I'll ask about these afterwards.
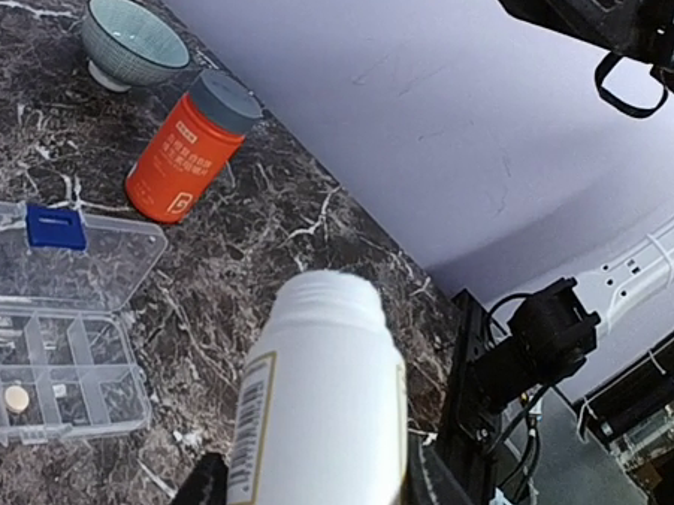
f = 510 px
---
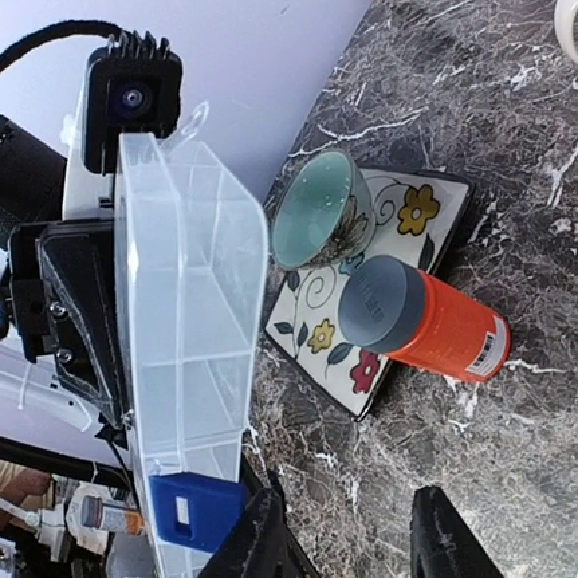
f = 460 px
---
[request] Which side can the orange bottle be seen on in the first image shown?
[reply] Left
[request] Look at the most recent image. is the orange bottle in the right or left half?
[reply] Right
